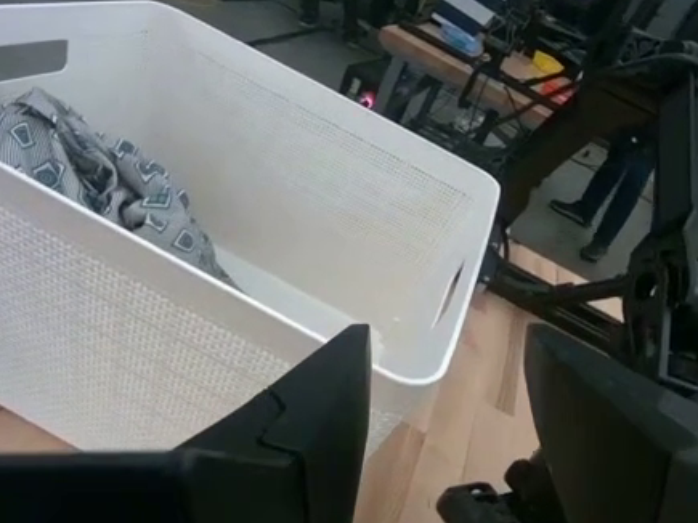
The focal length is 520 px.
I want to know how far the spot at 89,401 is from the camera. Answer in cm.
approx. 34.1 cm
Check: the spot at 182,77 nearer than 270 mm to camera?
no
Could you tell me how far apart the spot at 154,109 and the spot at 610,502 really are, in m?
approx. 0.565 m
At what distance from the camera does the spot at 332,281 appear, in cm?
approx. 57.4 cm
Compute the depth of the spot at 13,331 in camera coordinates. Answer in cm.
approx. 32.9 cm
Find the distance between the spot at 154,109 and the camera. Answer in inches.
approx. 21.6 in
